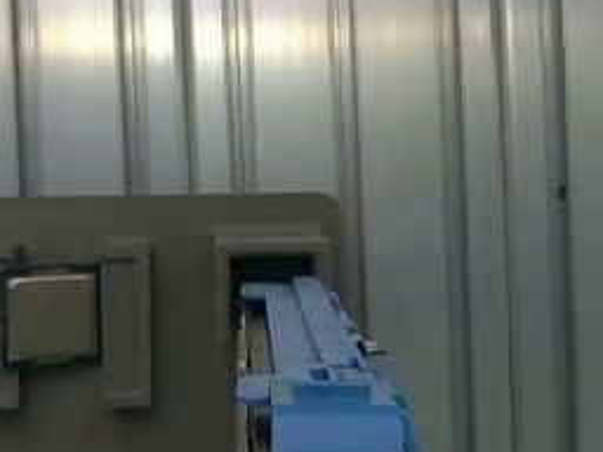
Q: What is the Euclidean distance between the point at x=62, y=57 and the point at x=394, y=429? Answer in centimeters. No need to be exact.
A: Straight line: 26cm.
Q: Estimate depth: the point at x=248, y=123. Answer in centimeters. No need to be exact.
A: The depth is 35cm.
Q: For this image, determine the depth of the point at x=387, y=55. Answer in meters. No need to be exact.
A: That's 0.35m.
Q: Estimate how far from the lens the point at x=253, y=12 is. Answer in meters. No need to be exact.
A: Roughly 0.35m.
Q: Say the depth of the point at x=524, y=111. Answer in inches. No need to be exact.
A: I'd say 14in.
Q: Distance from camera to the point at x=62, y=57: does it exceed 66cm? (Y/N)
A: N
